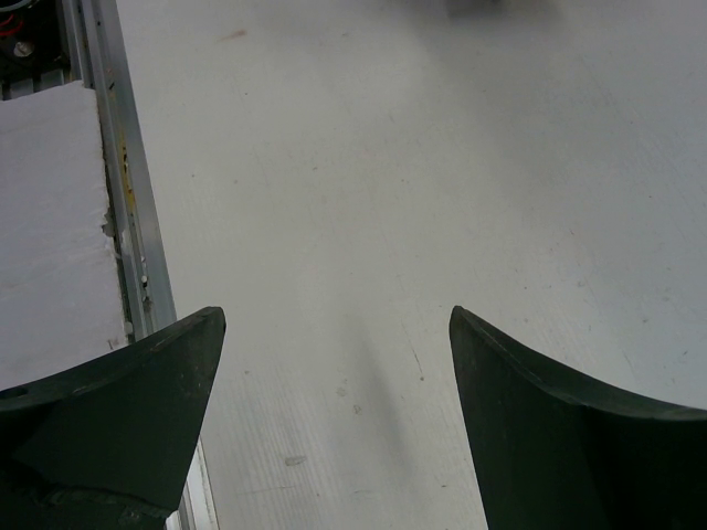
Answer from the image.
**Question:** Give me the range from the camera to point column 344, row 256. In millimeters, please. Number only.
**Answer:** 325

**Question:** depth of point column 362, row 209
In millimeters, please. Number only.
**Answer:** 337

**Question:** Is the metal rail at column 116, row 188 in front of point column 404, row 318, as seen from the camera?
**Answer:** no

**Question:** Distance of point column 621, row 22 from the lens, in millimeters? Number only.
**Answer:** 379

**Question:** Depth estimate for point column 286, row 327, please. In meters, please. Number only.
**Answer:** 0.310

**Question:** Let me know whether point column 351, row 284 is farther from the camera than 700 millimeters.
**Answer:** no

